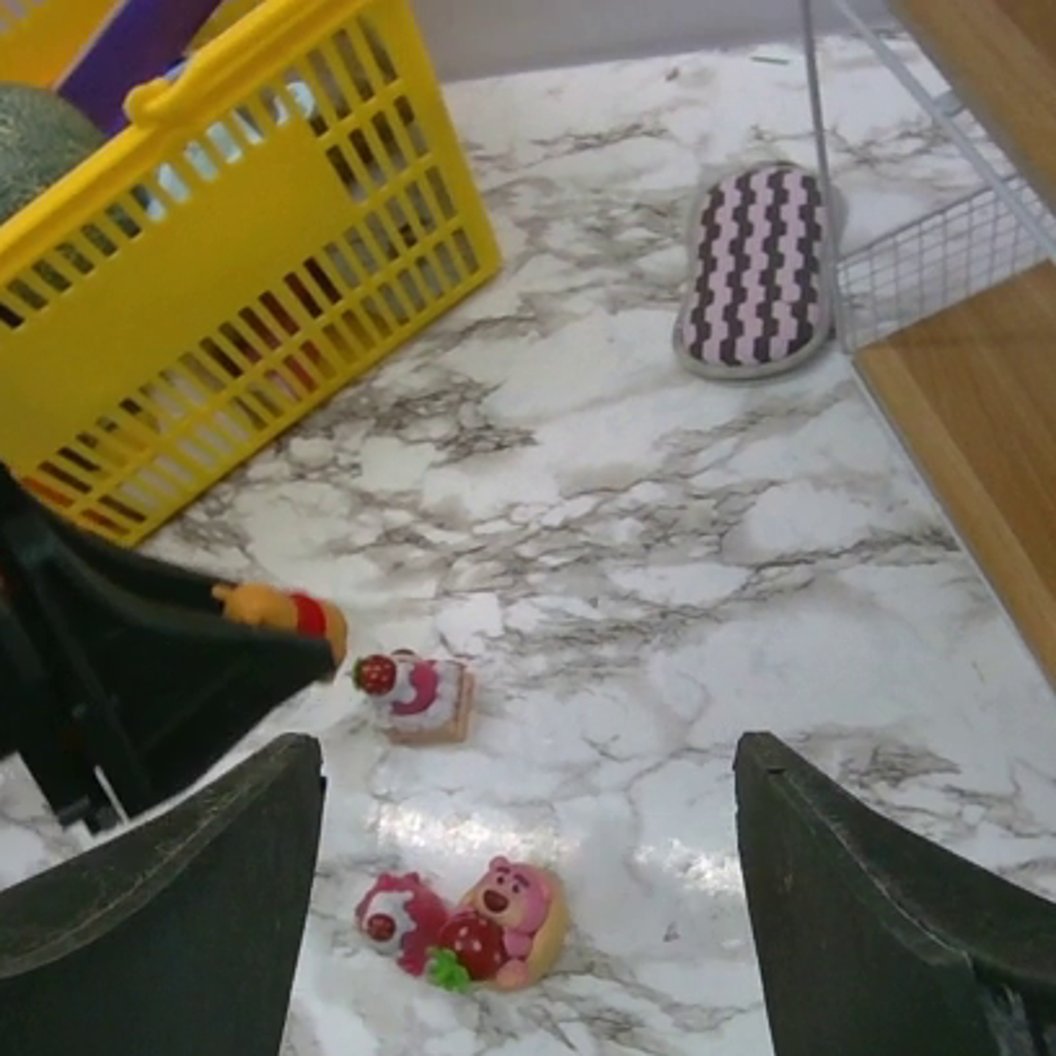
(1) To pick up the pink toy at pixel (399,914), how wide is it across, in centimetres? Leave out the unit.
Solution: 4.0
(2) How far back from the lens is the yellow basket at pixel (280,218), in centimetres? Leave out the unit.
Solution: 56.1
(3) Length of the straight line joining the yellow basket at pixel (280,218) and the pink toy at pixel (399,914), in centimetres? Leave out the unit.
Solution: 38.0
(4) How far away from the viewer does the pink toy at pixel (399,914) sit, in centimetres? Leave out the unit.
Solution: 47.2
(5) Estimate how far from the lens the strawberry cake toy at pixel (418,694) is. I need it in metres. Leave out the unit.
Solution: 0.530
